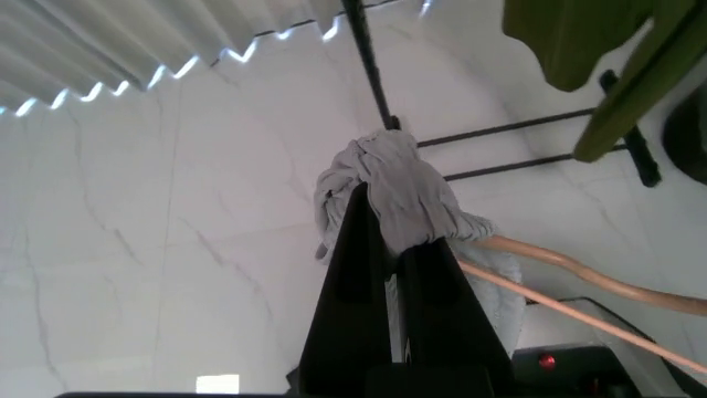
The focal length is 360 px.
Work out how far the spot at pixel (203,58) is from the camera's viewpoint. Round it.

The image puts the spot at pixel (203,58) at a depth of 1.6 metres.

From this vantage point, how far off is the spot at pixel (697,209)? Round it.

The estimated depth of the spot at pixel (697,209) from the camera is 1.0 metres.

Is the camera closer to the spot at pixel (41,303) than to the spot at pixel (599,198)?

no

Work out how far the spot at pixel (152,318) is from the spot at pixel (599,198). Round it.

The distance from the spot at pixel (152,318) to the spot at pixel (599,198) is 1.6 metres.

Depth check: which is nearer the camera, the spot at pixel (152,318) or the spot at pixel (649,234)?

Of the spot at pixel (152,318) and the spot at pixel (649,234), the camera is closer to the spot at pixel (649,234).

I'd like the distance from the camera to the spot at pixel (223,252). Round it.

The estimated depth of the spot at pixel (223,252) from the camera is 1.3 metres.

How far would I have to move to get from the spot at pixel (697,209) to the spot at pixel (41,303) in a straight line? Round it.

The vector from the spot at pixel (697,209) to the spot at pixel (41,303) has a length of 2.3 metres.

